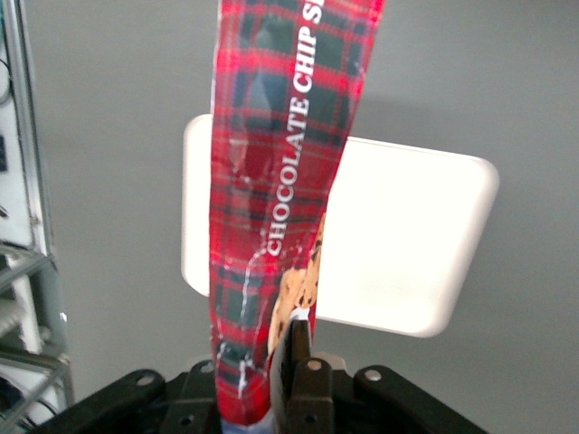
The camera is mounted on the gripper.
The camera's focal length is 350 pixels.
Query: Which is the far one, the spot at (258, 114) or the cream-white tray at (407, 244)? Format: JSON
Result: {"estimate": "cream-white tray at (407, 244)"}
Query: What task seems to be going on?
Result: A gripper is holding a plaid cookie package above a grey surface.
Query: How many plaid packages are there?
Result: Just one
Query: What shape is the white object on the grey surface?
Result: Rectangular with rounded corners
